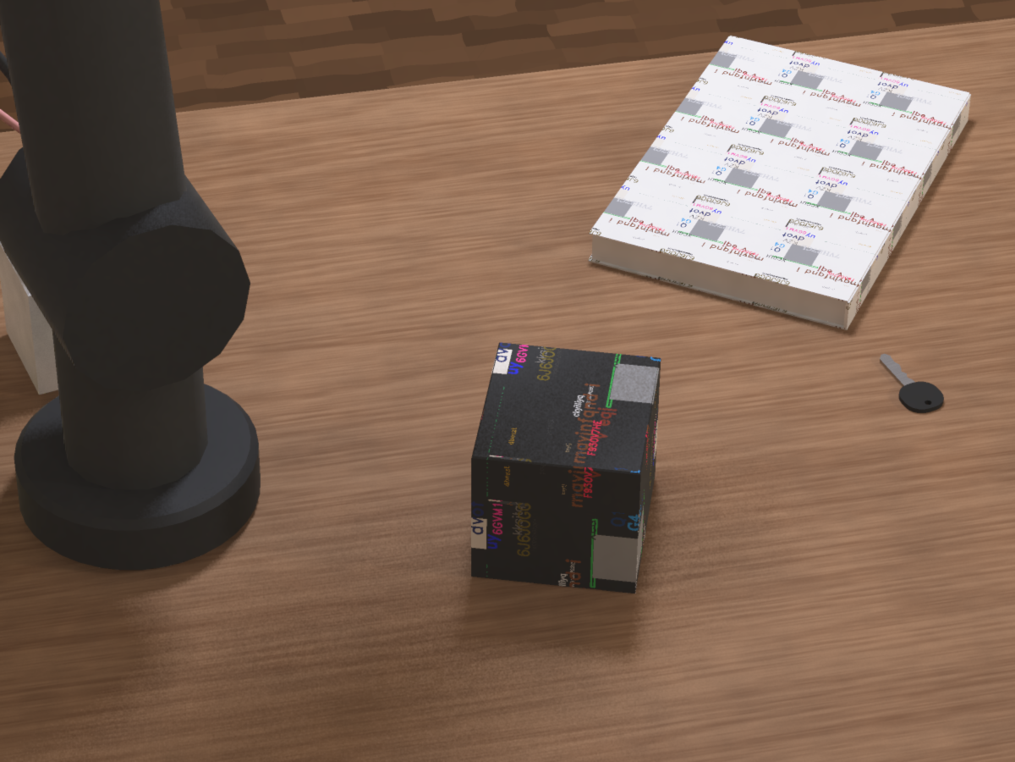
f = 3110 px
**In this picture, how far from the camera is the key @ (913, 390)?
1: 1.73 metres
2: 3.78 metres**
1

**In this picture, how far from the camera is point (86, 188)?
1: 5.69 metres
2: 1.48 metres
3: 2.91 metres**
2

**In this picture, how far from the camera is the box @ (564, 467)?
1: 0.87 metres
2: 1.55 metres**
2

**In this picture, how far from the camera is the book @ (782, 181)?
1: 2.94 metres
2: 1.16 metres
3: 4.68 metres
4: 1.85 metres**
4

